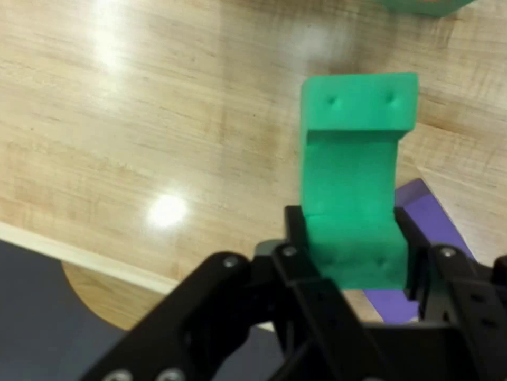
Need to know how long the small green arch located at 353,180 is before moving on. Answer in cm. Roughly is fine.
around 8cm
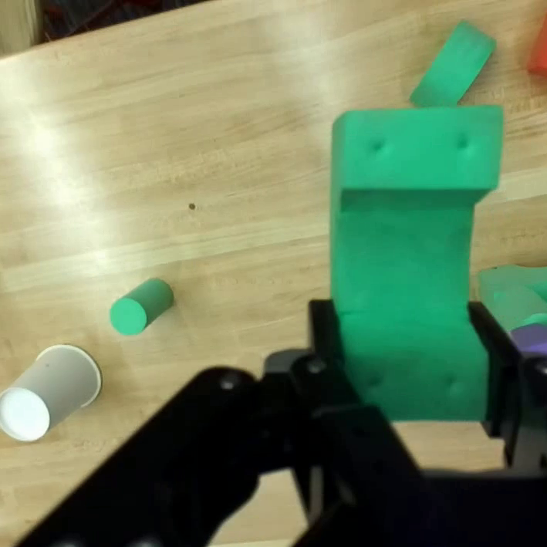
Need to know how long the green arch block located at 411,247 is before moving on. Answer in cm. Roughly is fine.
around 8cm
